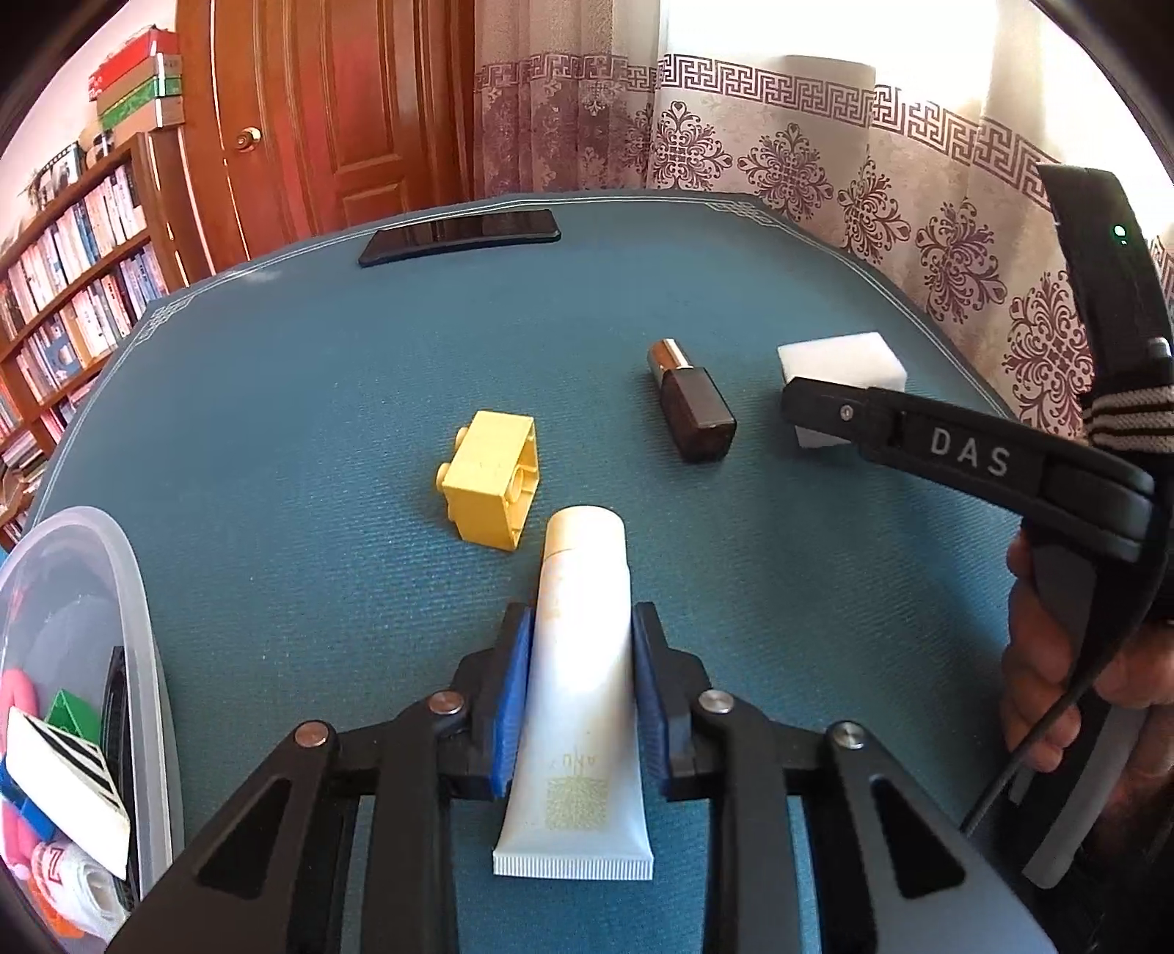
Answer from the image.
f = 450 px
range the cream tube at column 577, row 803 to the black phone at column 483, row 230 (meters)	0.375
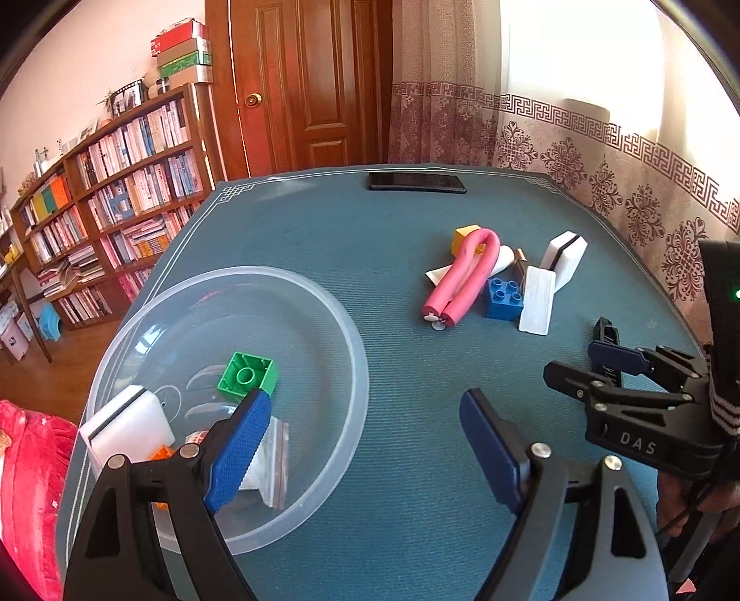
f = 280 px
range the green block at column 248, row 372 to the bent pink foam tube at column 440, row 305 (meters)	0.150
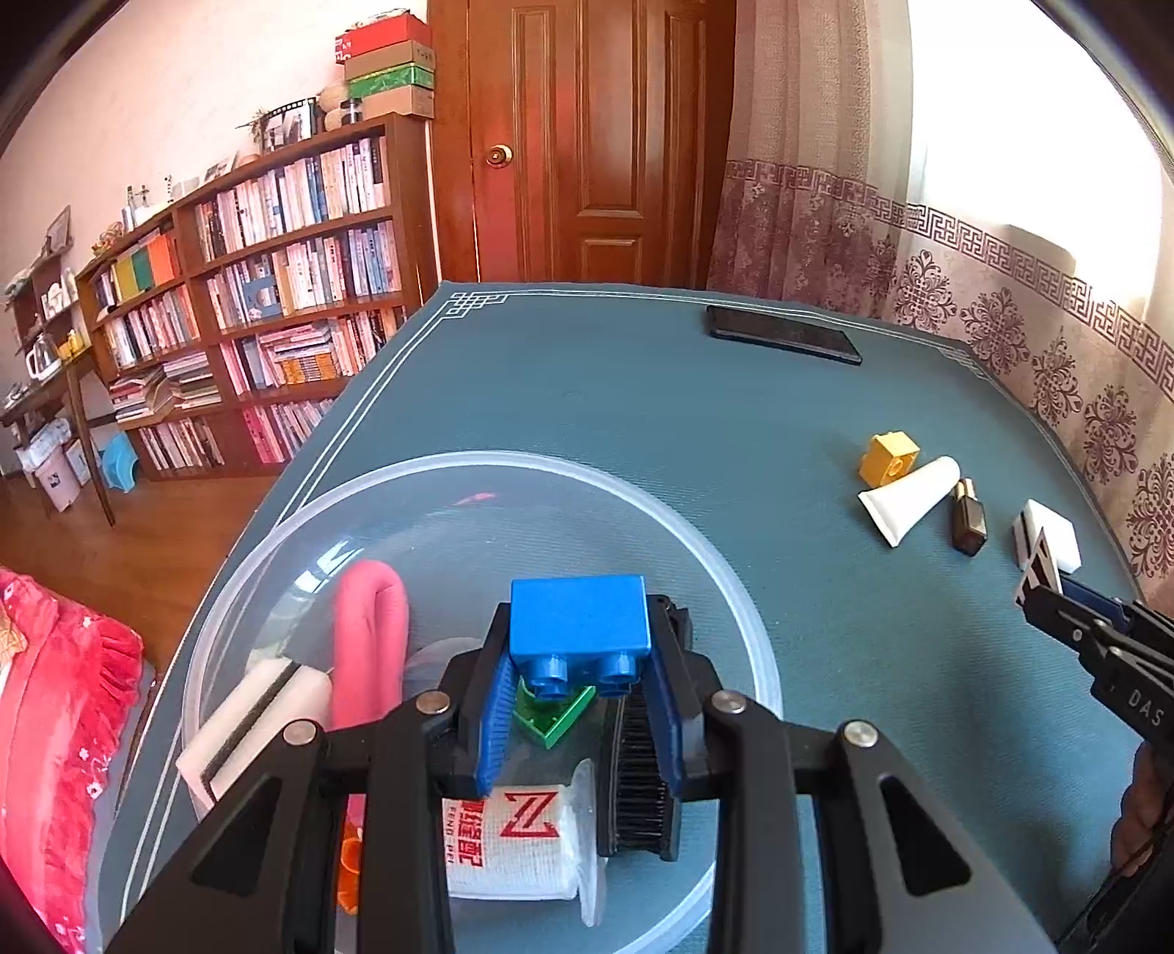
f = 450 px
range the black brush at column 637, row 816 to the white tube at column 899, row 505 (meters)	0.222
